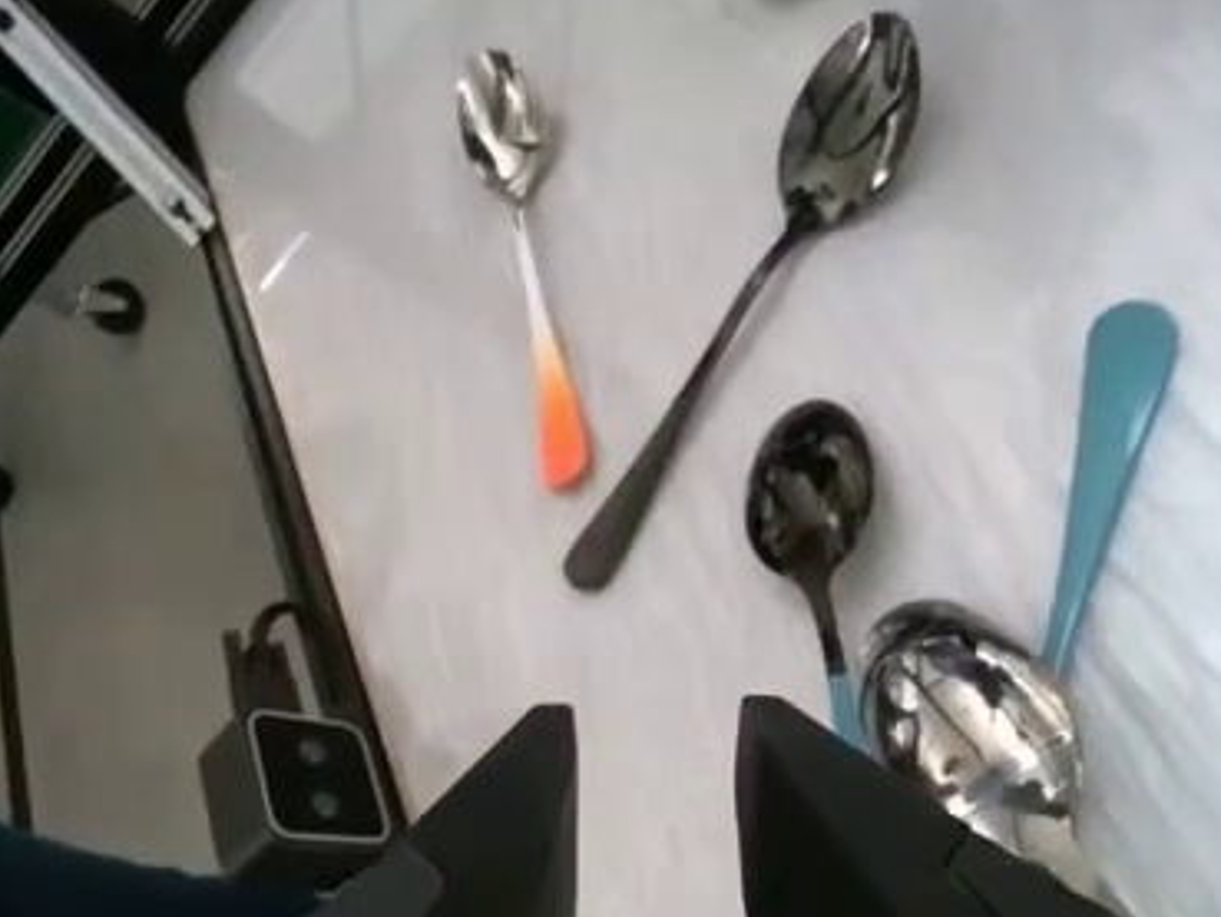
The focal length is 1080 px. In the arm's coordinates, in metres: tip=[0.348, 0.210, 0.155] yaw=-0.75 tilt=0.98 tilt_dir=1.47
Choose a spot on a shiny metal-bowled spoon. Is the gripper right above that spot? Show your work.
Shiny metal-bowled spoon: pixel (501, 114)
Where the gripper would land: (1107, 871)
Gap right in the image ≈ -0.148 m
Gap up in the image ≈ 0.266 m
Image right, in the arm's axes = (cos(yaw), sin(yaw)) = (cos(-0.75), sin(-0.75)) = (0.732, -0.682)
Image up, in the arm's axes = (-sin(yaw), cos(yaw)) = (0.682, 0.732)
Move = gap right × image right + gap up × image up = -0.148 × (0.732, -0.682) + 0.266 × (0.682, 0.732) = (0.073, 0.296) m
Target = tip + move = (0.348, 0.210) + (0.073, 0.296) = (0.421, 0.506) m
Length of the move = √(0.073² + 0.296²) = 0.305 m
Lined up (within 0.02 m)? 0.305 ≥ 0.02, so no
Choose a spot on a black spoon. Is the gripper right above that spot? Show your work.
Black spoon: pixel (809, 481)
Where the gripper would land: (1107, 871)
Gap right in the image ≈ -0.050 m
Gap up in the image ≈ 0.097 m
Image right, in the arm's axes = (cos(yaw), sin(yaw)) = (cos(-0.75), sin(-0.75)) = (0.732, -0.682)
Image up, in the arm's axes = (-sin(yaw), cos(yaw)) = (0.682, 0.732)
Move = gap right × image right + gap up × image up = -0.050 × (0.732, -0.682) + 0.097 × (0.682, 0.732) = (0.030, 0.105) m
Target = tip + move = (0.348, 0.210) + (0.030, 0.105) = (0.378, 0.315) m
Length of the move = √(0.030² + 0.105²) = 0.109 m
Lined up (within 0.02 m)? 0.109 ≥ 0.02, so no
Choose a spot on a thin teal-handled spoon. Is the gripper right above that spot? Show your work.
Thin teal-handled spoon: pixel (1133, 345)
Where the gripper would land: (1107, 871)
Gap right in the image ≈ 0.025 m
Gap up in the image ≈ 0.111 m
Image right, in the arm's axes = (cos(yaw), sin(yaw)) = (cos(-0.75), sin(-0.75)) = (0.732, -0.682)
Image up, in the arm's axes = (-sin(yaw), cos(yaw)) = (0.682, 0.732)
Move = gap right × image right + gap up × image up = 0.025 × (0.732, -0.682) + 0.111 × (0.682, 0.732) = (0.094, 0.064) m
Target = tip + move = (0.348, 0.210) + (0.094, 0.064) = (0.442, 0.274) m
Length of the move = √(0.094² + 0.064²) = 0.114 m
Lined up (within 0.02 m)? 0.114 ≥ 0.02, so no
